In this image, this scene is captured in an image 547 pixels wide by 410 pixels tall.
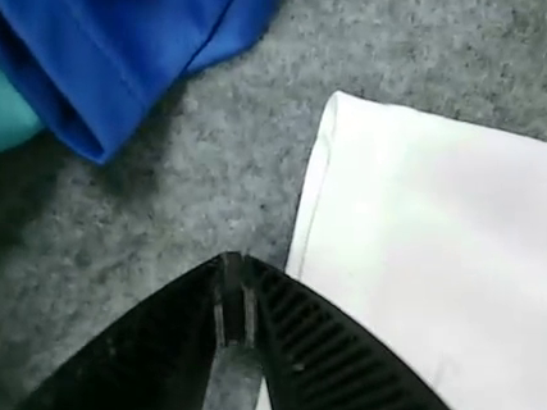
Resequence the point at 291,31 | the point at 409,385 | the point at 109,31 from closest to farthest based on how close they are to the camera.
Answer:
the point at 409,385
the point at 109,31
the point at 291,31

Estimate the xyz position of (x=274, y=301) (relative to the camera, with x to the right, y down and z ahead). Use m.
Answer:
(0.000, 0.019, 0.113)

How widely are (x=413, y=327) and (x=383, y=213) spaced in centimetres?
2.8

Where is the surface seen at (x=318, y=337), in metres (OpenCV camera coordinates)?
(0.008, 0.023, 0.101)

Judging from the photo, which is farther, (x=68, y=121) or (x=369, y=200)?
(x=369, y=200)

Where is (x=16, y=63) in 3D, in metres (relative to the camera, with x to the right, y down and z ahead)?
(-0.044, -0.024, 0.098)

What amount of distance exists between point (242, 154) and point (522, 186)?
6.6 cm

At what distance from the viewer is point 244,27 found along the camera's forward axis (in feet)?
0.415

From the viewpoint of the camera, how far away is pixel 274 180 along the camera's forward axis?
5.35 inches

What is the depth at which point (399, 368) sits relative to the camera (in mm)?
94

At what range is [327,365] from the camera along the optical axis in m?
0.095

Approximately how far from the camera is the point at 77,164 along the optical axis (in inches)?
5.17

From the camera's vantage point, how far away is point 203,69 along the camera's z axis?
0.132 meters

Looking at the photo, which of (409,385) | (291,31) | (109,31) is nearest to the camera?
(409,385)

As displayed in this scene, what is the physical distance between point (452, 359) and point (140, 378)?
0.081 meters

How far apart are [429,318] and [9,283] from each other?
0.097 metres

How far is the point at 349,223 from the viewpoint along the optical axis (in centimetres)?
13.8

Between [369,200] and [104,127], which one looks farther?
[369,200]

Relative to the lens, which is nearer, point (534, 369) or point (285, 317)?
point (285, 317)

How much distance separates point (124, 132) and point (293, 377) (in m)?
0.055

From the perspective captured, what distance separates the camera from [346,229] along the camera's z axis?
0.452 ft

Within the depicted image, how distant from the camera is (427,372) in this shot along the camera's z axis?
5.57 inches

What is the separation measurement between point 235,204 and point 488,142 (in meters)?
0.061
